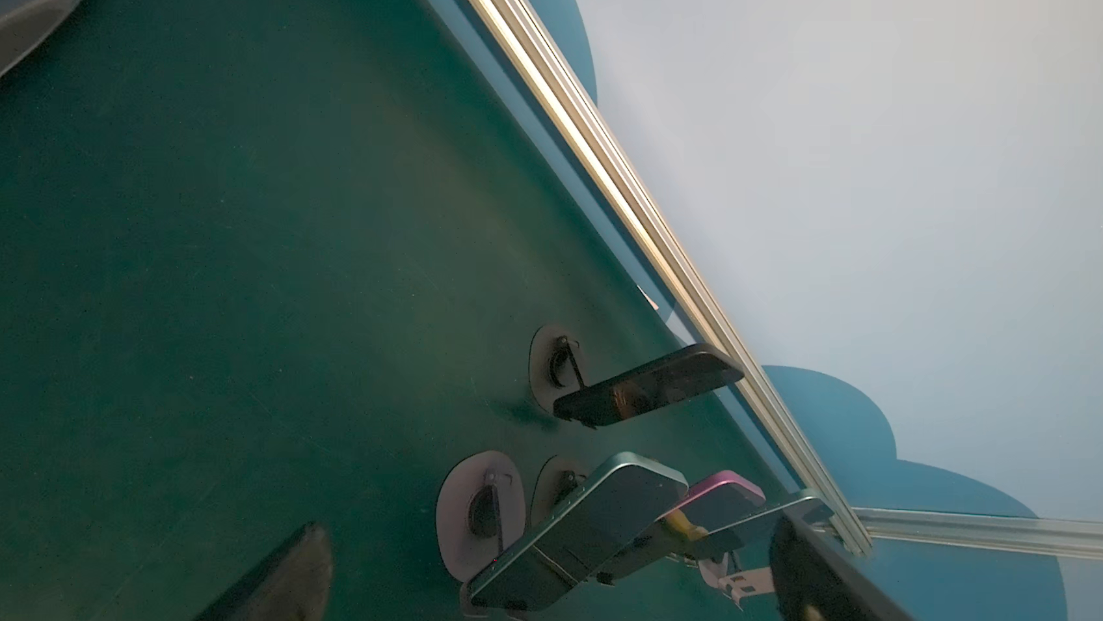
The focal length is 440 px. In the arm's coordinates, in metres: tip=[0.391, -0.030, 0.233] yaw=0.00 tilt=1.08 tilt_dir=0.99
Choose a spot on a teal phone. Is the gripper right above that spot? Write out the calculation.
Teal phone: at (631, 490)
Where the gripper would land: (252, 502)
Gap right in the picture: about 0.149 m
Gap up in the picture: about 0.003 m
Picture right, in the arm's axes = (cos(yaw), sin(yaw)) = (cos(0.00), sin(0.00)) = (1.000, 0.000)
Picture up, in the arm's axes = (-sin(yaw), cos(yaw)) = (0.000, 1.000)
Move = gap right * picture right + gap up * picture up = 0.149 * (1.000, 0.000) + 0.003 * (0.000, 1.000) = (0.149, 0.003) m
New position = tip + move = (0.391, -0.030) + (0.149, 0.003) = (0.540, -0.027) m
Distance to move = sqrt(0.149^2 + 0.003^2) = 0.149 m
Lined up (within 0.02 m)? 0.149 >= 0.02, so no
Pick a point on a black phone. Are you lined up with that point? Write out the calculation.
Black phone: at (696, 368)
Where the gripper would land: (252, 502)
Gap right in the picture: about 0.223 m
Gap up in the picture: about 0.076 m
Picture right, in the arm's axes = (cos(yaw), sin(yaw)) = (cos(0.00), sin(0.00)) = (1.000, 0.000)
Picture up, in the arm's axes = (-sin(yaw), cos(yaw)) = (0.000, 1.000)
Move = gap right * picture right + gap up * picture up = 0.223 * (1.000, 0.000) + 0.076 * (0.000, 1.000) = (0.223, 0.076) m
New position = tip + move = (0.391, -0.030) + (0.223, 0.076) = (0.614, 0.046) m
Distance to move = sqrt(0.223^2 + 0.076^2) = 0.236 m
Lined up (within 0.02 m)? 0.236 >= 0.02, so no
